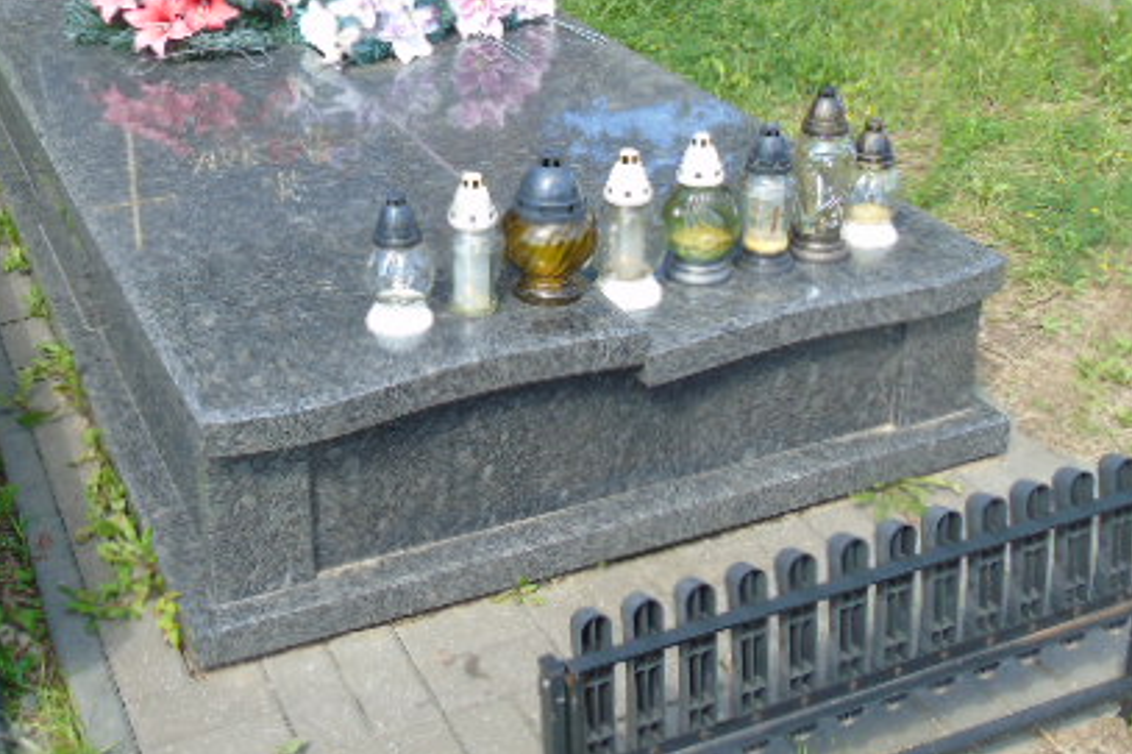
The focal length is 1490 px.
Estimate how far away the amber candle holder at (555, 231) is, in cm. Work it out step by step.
Edges: (549, 156), (549, 306)
Actual size ~ 22.8 cm
Size in pixels = 306 - 156 = 150 px
Distance = focal length * actual size / size in pixels = 1490 * 22.8 / 150 = 226.5 cm
